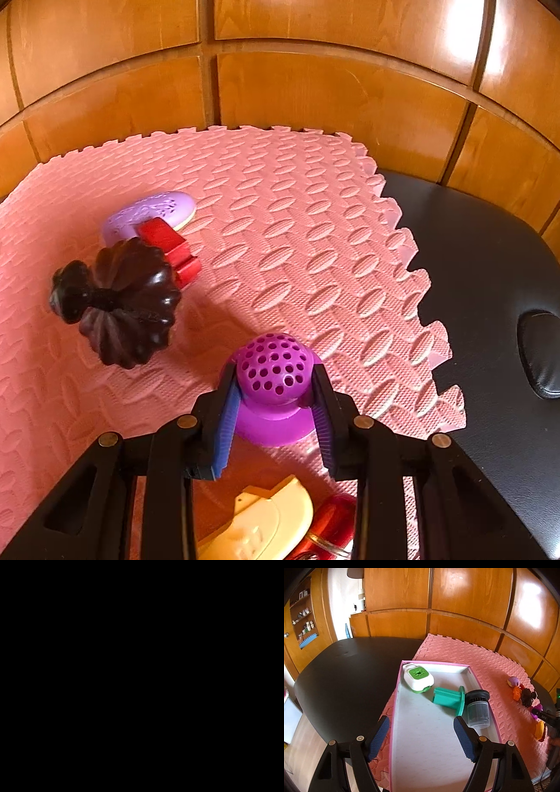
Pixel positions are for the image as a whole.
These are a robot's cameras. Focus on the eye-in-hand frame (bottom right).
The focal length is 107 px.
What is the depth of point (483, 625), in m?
0.38
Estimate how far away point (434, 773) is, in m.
0.13
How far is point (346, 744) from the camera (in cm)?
6.2
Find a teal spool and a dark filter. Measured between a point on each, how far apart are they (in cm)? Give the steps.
Teal spool: pixel (447, 699), depth: about 19.4 cm
Dark filter: pixel (478, 709), depth: about 16.5 cm
Offset across the image: about 5.3 cm
Depth offset = 19.4 - 16.5 = 2.9 cm
Total distance = sqrt(offset across the image^2 + depth offset^2) = sqrt(5.3^2 + 2.9^2) = 6.0 cm
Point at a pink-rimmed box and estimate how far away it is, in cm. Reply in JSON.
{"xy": [422, 746], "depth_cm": 15.9}
